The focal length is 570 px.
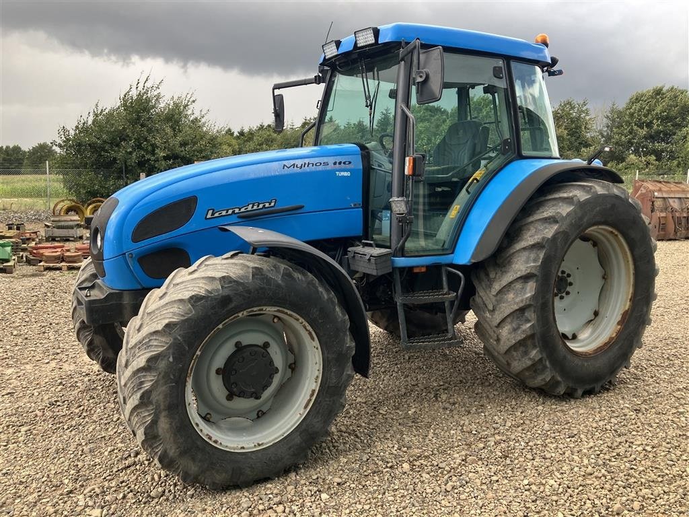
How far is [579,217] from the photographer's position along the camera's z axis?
151 inches

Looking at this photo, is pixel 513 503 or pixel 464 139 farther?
pixel 464 139

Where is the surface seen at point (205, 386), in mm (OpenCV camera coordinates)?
(-728, 668, 2959)

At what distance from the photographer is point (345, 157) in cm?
372

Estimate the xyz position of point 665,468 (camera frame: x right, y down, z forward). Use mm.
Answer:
(1728, 1133, 3045)

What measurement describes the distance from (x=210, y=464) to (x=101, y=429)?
1153 millimetres

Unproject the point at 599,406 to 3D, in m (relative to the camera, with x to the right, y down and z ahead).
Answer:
(1.74, 1.02, 3.87)

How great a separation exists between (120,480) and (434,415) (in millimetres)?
1957

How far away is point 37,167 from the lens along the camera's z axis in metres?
17.9

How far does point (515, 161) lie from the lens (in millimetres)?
4176

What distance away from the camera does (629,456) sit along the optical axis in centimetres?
317

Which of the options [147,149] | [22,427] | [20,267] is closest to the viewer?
[22,427]

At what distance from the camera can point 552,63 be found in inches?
180

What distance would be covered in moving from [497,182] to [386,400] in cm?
172

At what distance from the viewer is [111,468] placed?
3098 mm

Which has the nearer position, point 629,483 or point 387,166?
point 629,483

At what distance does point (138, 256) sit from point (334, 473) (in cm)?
165

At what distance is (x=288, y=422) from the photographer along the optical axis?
3088 mm

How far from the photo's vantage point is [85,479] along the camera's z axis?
2998mm

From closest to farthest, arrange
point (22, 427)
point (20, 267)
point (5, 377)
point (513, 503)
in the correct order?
point (513, 503)
point (22, 427)
point (5, 377)
point (20, 267)

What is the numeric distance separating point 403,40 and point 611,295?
8.17ft

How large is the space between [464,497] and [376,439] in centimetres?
73

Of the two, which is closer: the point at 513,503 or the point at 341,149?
the point at 513,503
